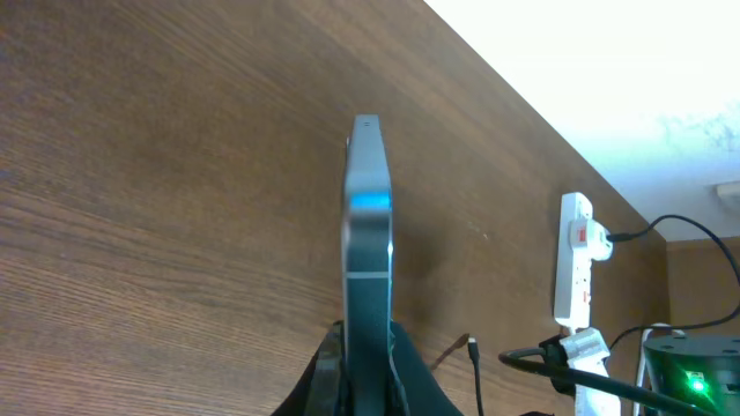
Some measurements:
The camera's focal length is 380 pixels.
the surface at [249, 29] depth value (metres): 0.321
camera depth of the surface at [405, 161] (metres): 0.407
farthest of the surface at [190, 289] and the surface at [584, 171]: surface at [584, 171]
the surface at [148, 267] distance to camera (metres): 0.249
